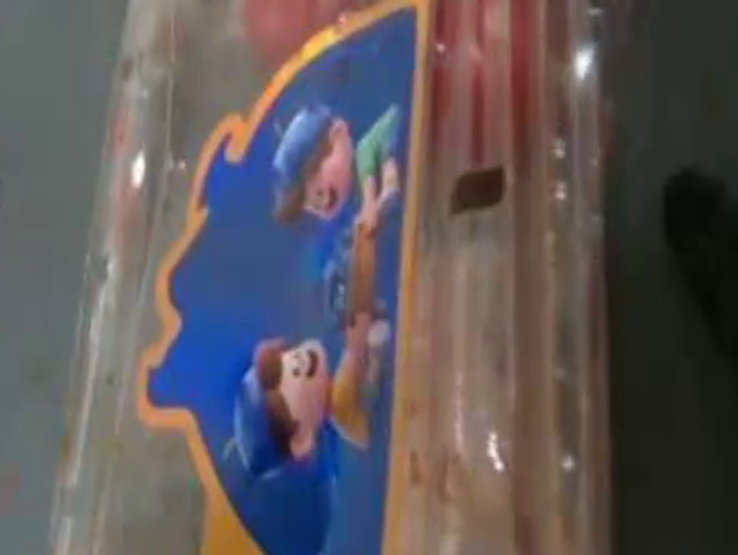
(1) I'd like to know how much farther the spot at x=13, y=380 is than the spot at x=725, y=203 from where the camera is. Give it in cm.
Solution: 12.2 cm.
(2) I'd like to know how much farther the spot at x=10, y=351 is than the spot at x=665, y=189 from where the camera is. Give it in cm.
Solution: 10.9 cm.
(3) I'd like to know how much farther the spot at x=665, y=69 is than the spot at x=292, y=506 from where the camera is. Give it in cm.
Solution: 2.0 cm.
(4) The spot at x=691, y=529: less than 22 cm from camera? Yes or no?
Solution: Yes.
